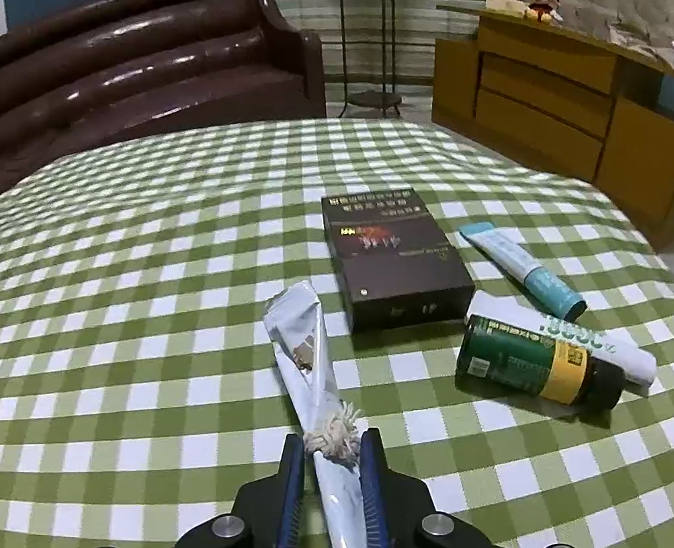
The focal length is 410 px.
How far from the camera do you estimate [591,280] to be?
194 millimetres

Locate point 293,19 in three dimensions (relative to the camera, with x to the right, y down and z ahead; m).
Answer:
(-0.218, -1.382, 1.913)

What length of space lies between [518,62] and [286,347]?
1.706 m

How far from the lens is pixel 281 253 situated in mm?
218

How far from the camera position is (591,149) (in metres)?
1.264

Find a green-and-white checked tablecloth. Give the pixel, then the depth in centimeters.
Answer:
[56,363], 16.6 centimeters

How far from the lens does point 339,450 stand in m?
0.106

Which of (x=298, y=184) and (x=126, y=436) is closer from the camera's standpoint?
(x=126, y=436)

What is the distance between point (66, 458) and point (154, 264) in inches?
4.75

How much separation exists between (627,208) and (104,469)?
160.1cm

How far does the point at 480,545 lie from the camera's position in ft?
0.200

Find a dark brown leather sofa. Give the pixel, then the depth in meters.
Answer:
[125,87], 1.579 meters

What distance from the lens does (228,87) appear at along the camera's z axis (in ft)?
5.252

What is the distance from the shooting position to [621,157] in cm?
115.6

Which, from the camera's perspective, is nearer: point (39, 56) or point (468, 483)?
point (468, 483)

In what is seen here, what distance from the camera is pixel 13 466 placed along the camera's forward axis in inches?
4.77

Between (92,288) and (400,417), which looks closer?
(400,417)

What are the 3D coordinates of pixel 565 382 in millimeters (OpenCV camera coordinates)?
(82, 36, 128)

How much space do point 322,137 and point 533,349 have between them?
0.316 metres
